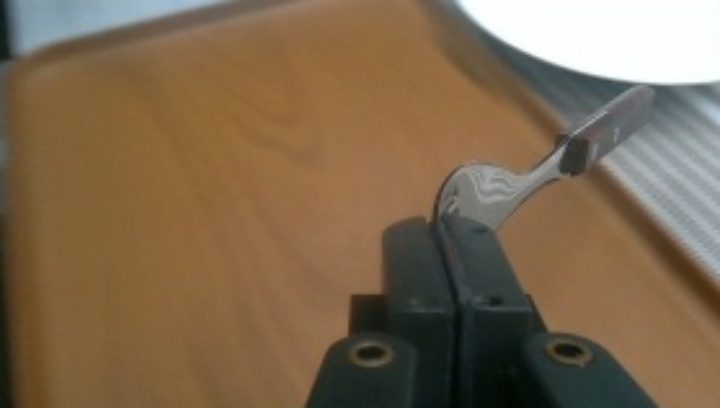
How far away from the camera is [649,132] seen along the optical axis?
29.7cm

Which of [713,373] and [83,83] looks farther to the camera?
[83,83]

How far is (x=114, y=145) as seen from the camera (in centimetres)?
30.2

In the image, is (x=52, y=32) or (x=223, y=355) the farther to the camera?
(x=52, y=32)

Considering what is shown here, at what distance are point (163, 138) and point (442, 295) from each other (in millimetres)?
252

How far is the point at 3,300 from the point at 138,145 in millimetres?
99

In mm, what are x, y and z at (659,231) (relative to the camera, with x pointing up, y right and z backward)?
(-12, 133, -243)

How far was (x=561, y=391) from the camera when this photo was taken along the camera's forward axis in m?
0.064

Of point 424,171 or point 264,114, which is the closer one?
point 424,171

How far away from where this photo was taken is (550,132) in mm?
292

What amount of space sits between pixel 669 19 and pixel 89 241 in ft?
1.175

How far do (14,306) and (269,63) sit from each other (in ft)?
0.623

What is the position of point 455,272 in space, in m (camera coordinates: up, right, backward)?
(-0.011, 0.016, -0.092)

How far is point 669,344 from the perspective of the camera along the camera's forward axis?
8.41 inches

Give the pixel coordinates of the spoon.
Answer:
(489,197)

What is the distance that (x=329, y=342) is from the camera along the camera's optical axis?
223 millimetres

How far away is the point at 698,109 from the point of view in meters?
0.307

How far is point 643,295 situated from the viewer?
22.8 centimetres
